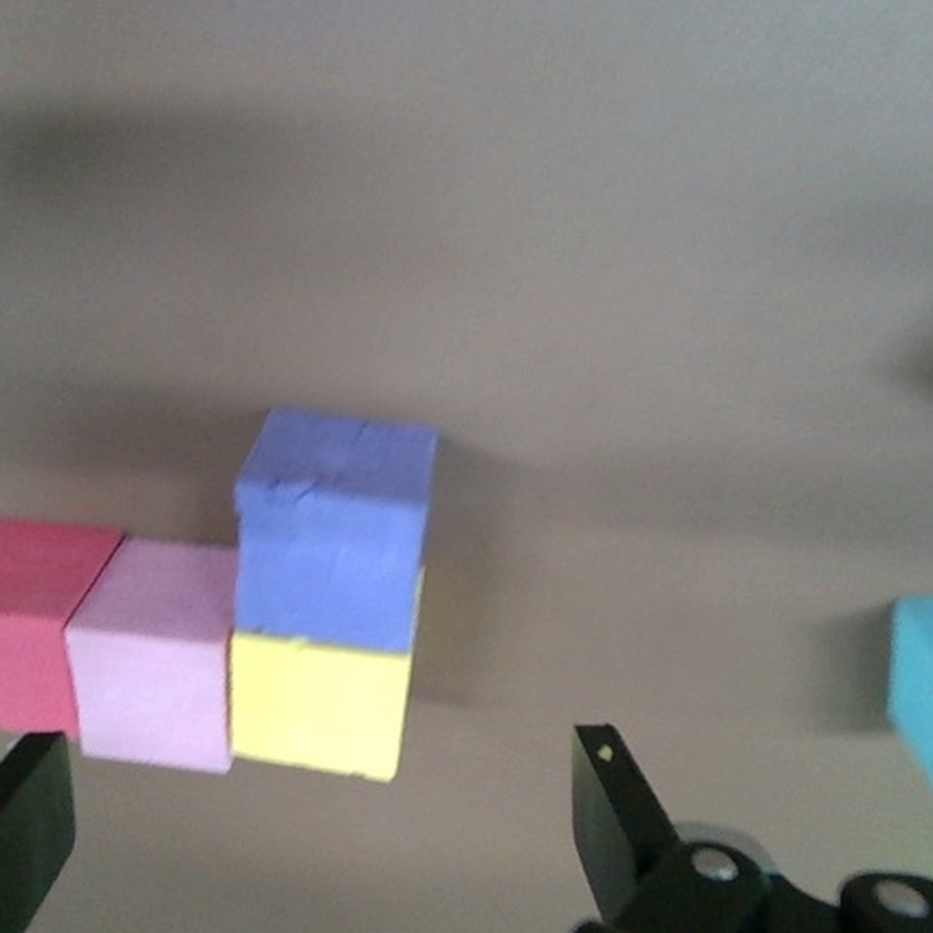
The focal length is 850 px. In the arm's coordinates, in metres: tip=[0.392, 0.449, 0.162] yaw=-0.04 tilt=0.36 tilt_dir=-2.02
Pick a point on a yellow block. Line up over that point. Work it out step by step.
Yellow block: pixel (324, 705)
Going straight down, the gripper lands at: (412, 400)
Gap right in the picture ≈ -0.024 m
Gap up in the picture ≈ -0.094 m
Picture right, in the arm's axes = (cos(yaw), sin(yaw)) = (cos(-0.04), sin(-0.04)) = (0.999, -0.040)
Picture up, in the arm's axes = (-sin(yaw), cos(yaw)) = (0.040, 0.999)
Move = gap right · picture right + gap up · picture up = -0.024 · (0.999, -0.040) + (-0.094) · (0.040, 0.999) = (-0.028, -0.093) m
New position = tip + move = (0.392, 0.449) + (-0.028, -0.093) = (0.364, 0.356) m
Length of the move = √((-0.028)² + (-0.093)²) = 0.097 m
Lined up before moving (within 0.02 m)? 0.097 ≥ 0.02, so no
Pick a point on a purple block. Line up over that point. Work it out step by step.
Purple block: pixel (333, 527)
Going straight down, the gripper lands at: (412, 400)
Gap right in the picture ≈ -0.019 m
Gap up in the picture ≈ -0.021 m
Picture right, in the arm's axes = (cos(yaw), sin(yaw)) = (cos(-0.04), sin(-0.04)) = (0.999, -0.040)
Picture up, in the arm's axes = (-sin(yaw), cos(yaw)) = (0.040, 0.999)
Move = gap right · picture right + gap up · picture up = -0.019 · (0.999, -0.040) + (-0.021) · (0.040, 0.999) = (-0.020, -0.020) m
New position = tip + move = (0.392, 0.449) + (-0.020, -0.020) = (0.372, 0.429) m
Length of the move = √((-0.020)² + (-0.020)²) = 0.028 m
Lined up before moving (within 0.02 m)? 0.028 ≥ 0.02, so no
